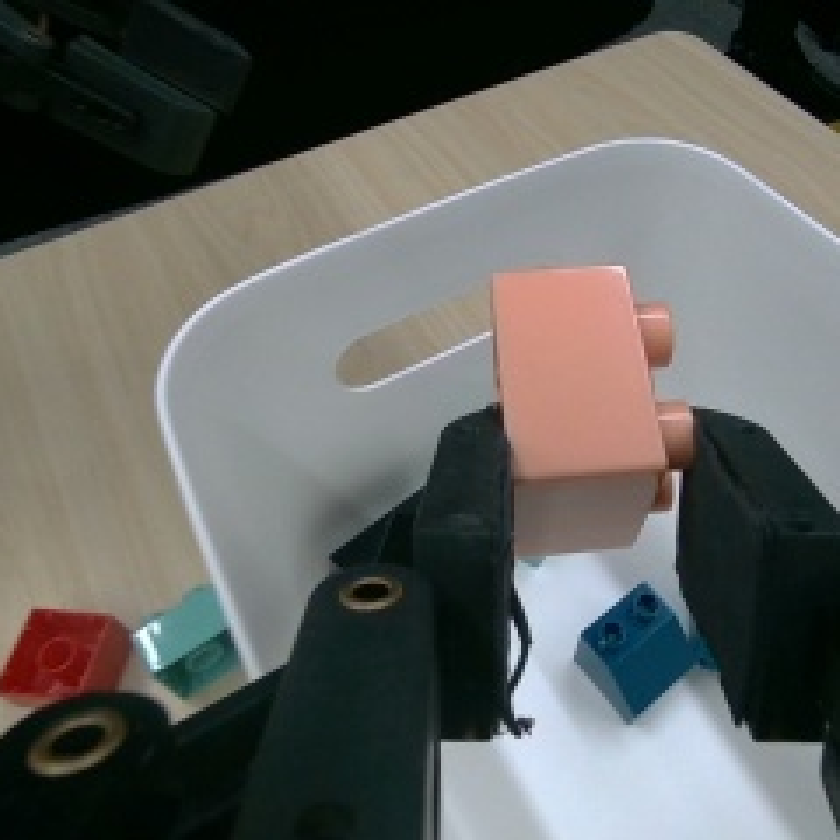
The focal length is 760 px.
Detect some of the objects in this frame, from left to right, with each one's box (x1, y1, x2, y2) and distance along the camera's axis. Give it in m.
1. teal toy brick: [133, 588, 238, 696]; 0.264 m
2. blue toy brick: [574, 584, 696, 721]; 0.257 m

